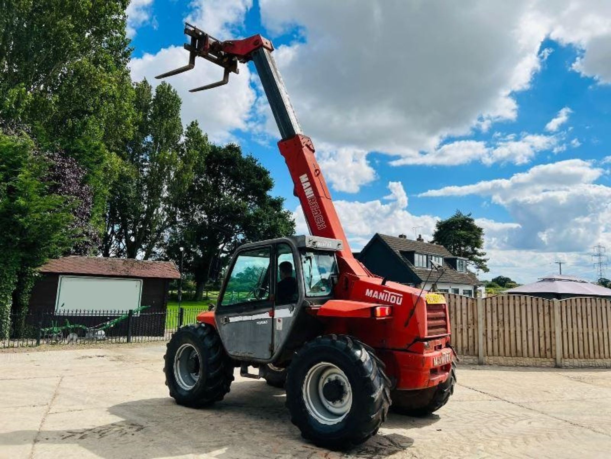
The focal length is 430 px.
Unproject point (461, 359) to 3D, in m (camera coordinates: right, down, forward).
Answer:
(4.04, 3.35, 11.03)

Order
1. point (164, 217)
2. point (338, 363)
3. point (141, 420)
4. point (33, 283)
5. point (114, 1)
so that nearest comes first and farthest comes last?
1. point (338, 363)
2. point (141, 420)
3. point (33, 283)
4. point (114, 1)
5. point (164, 217)

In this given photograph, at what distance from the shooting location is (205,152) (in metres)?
35.6

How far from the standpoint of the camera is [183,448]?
4410 mm

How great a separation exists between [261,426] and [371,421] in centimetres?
171

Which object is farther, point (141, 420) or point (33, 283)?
point (33, 283)

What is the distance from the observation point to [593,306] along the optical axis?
10.7m

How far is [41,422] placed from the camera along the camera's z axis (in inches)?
208

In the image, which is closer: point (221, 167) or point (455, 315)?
point (455, 315)

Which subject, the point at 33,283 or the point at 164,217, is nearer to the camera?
the point at 33,283

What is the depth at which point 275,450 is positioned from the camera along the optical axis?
4418 millimetres

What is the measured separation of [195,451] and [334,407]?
151 centimetres

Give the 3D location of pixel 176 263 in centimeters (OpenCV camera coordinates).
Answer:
(-1016, 264, 3359)

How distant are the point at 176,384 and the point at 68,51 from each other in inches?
730

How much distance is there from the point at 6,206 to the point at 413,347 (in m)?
14.4

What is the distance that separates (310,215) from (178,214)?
3306 cm

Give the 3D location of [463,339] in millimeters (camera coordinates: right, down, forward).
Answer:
(4127, 2863, 11141)

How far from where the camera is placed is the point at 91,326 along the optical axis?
16.3m

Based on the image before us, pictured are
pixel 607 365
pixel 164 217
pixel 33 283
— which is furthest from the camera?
pixel 164 217

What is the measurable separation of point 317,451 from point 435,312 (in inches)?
85.3

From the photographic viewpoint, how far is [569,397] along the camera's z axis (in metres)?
7.37

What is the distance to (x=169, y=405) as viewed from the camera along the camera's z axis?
20.2ft

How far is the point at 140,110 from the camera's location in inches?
1237
